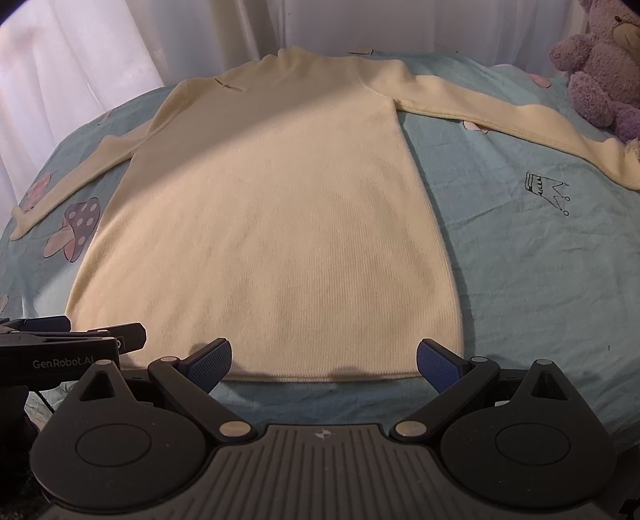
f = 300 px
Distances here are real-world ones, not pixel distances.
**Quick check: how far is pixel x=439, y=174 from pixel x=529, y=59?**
about 0.636 m

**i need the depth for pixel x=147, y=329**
about 0.201 m

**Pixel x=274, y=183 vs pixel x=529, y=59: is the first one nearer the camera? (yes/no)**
yes

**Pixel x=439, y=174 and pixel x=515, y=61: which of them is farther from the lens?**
pixel x=515, y=61

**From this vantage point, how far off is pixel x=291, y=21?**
about 0.451 m

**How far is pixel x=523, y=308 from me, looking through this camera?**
about 0.174 m

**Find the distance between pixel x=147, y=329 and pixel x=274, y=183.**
about 0.167 m

